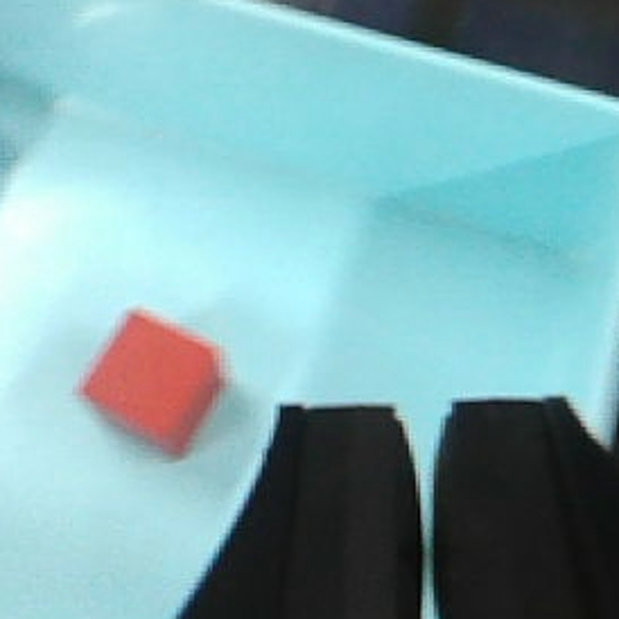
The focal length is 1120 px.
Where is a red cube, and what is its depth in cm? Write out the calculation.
Position in the image: (152, 380)
Endpoints: (105, 350), (209, 409)
Span in pixels = √((209 - 105)² + (409 - 350)²) = 120 px
True span ≈ 4.2 cm
Distance = focal length × true span / span in pixels = 1120 × 4.2 / 120 = 39.2 cm
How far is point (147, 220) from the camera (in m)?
0.45
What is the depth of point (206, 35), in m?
0.39
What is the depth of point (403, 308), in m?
0.43
